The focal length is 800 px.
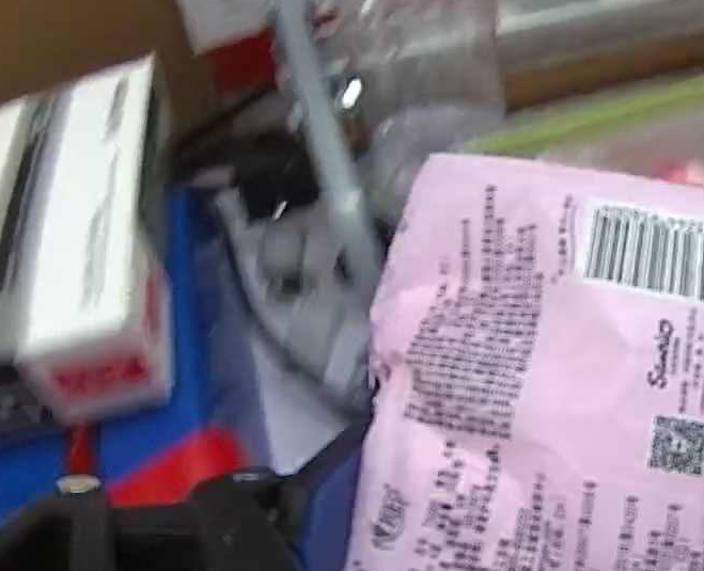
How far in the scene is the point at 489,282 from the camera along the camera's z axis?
4.96 inches

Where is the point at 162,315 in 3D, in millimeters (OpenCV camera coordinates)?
(-67, 11, 276)

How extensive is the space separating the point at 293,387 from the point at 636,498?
0.26 m

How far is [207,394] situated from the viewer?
274 mm

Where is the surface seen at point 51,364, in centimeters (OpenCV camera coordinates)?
(-9.8, 2.5, 24.4)

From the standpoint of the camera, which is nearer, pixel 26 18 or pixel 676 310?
pixel 676 310

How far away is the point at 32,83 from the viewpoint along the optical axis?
1.333 ft

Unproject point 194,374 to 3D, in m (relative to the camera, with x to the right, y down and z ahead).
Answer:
(-0.055, 0.031, 0.274)

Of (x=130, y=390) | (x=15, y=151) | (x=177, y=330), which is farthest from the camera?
(x=15, y=151)

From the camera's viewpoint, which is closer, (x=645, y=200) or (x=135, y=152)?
(x=645, y=200)

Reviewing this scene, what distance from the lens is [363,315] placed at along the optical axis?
0.38 m

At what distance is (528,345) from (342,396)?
223 millimetres

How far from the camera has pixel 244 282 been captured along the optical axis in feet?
1.25

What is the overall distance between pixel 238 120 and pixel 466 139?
0.17 m

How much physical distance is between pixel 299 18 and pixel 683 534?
0.876 feet

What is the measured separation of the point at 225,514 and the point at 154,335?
0.578 feet

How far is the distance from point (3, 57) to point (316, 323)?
0.22m

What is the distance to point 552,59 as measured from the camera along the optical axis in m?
0.38

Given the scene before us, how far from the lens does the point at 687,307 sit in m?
0.11

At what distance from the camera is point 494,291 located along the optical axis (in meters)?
0.12

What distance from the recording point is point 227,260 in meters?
0.38

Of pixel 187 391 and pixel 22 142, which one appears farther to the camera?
pixel 22 142

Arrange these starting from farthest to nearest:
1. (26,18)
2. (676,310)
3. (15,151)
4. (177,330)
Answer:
(26,18) > (15,151) > (177,330) > (676,310)
